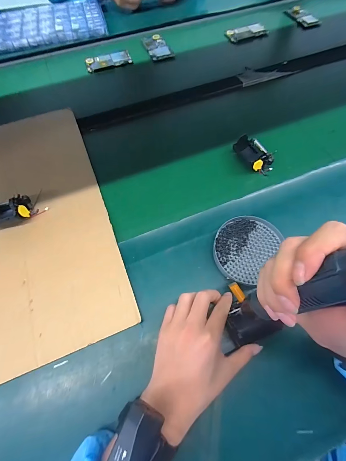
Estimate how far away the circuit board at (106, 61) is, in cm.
64.6
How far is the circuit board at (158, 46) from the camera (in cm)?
67.1
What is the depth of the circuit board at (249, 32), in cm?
70.8
